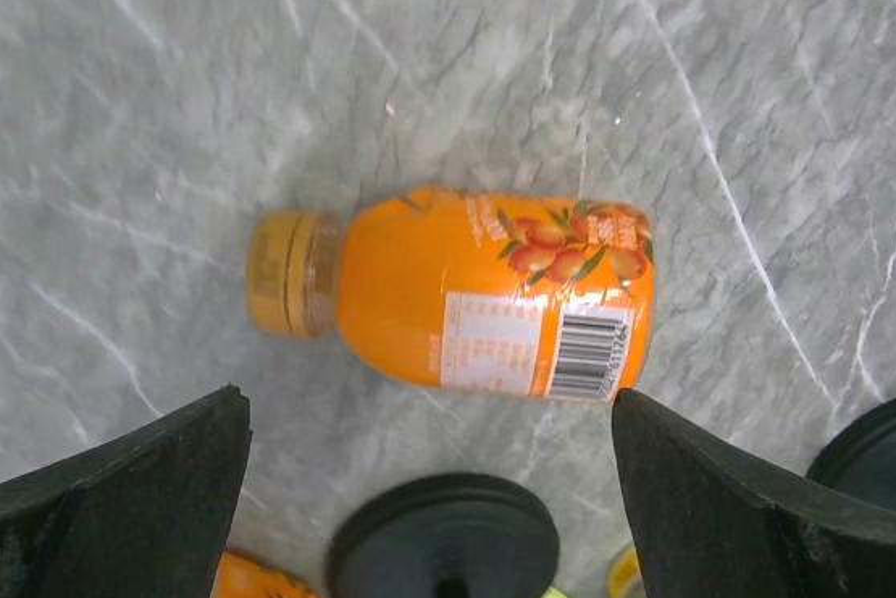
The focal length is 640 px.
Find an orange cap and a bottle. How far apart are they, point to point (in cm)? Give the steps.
Orange cap: at (278, 257), depth ≈ 18.6 cm
Bottle: at (457, 290), depth ≈ 17.1 cm
Difference across the image ≈ 5.3 cm
Depth difference = 18.6 − 17.1 = 1.5 cm
Distance = √(difference across the image² + depth difference²) = √(5.3² + 1.5²) = 5.5 cm
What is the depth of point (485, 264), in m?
0.171
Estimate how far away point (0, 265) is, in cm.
20.8
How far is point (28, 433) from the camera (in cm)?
24.3
